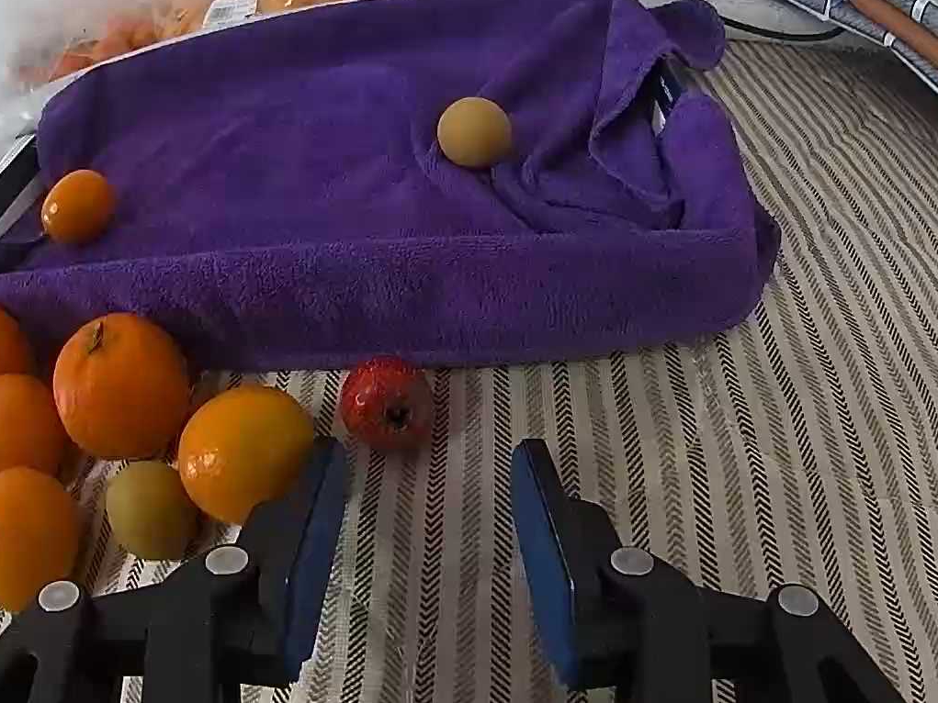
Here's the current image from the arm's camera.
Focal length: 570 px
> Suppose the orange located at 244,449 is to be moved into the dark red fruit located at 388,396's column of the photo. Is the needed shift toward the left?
No.
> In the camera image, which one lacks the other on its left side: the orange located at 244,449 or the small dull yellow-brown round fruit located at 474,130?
The orange.
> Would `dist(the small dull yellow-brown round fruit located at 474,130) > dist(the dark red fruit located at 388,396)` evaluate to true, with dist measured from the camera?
Yes.
